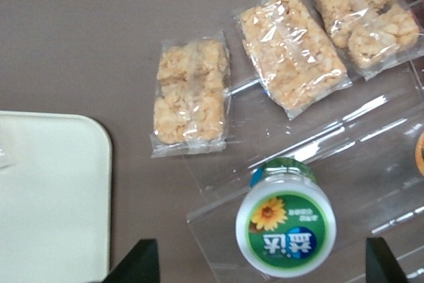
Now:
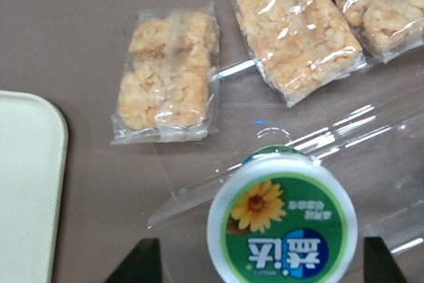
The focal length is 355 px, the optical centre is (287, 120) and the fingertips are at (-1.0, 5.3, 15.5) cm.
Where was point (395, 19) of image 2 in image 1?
[373, 45]
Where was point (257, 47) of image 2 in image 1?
[261, 70]
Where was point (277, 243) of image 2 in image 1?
[282, 237]
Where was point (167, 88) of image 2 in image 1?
[191, 111]
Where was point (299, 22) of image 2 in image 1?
[295, 48]
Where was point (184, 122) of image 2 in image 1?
[206, 137]
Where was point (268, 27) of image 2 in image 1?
[269, 52]
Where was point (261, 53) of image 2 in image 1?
[264, 75]
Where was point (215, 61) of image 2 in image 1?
[227, 83]
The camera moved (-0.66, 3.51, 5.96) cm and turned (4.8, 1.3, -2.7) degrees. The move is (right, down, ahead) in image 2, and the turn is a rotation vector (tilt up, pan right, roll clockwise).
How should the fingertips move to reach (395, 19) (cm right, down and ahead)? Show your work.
Match in image 1: (373, 45)
Lens distortion: small
Corrected for the turn = (373, 45) rotated by (-4.8, -1.3, 2.7) degrees = (366, 80)
Shift in y = 80 - 19 = 61 px
Pixels from centre = 80 - 120 = -40 px
Depth = (focal length * move down - pixels from centre * move ahead) / shift = (355 * 3.51 - (-40) * 5.96) / 61 = (1246.05 - (-238.4)) / 61 = 1484.45 / 61 = 24.3 cm
Right of the camera = (x - centre x) * depth / focal length = (395 - 287) * 24.3 / 355 = 7.4 cm
Down from the camera = (y - centre y) * depth / focal length = (19 - 120) * 24.3 / 355 = -6.9 cm
From the fingertips = (right, down, depth) - fingertips = (7.4, -6.9, 24.3) - (-1.0, 5.3, 15.5) = (8.4, -12.2, 8.8) cm
If I closed now, would that point be between the fingertips? no
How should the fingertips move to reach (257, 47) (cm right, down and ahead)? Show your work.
Match in image 1: (261, 70)
Lens distortion: small
Corrected for the turn = (261, 70) rotated by (-4.8, -1.3, 2.7) degrees = (255, 99)
Shift in y = 99 - 47 = 52 px
Pixels from centre = 99 - 120 = -21 px
Depth = (focal length * move down - pixels from centre * move ahead) / shift = (355 * 3.51 - (-21) * 5.96) / 52 = (1246.05 - (-125.16)) / 52 = 1371.21 / 52 = 26.4 cm
Right of the camera = (x - centre x) * depth / focal length = (257 - 287) * 26.4 / 355 = -2.2 cm
Down from the camera = (y - centre y) * depth / focal length = (47 - 120) * 26.4 / 355 = -5.4 cm
From the fingertips = (right, down, depth) - fingertips = (-2.2, -5.4, 26.4) - (-1.0, 5.3, 15.5) = (-1.2, -10.7, 10.9) cm
If I closed now, would that point be between the fingertips? no
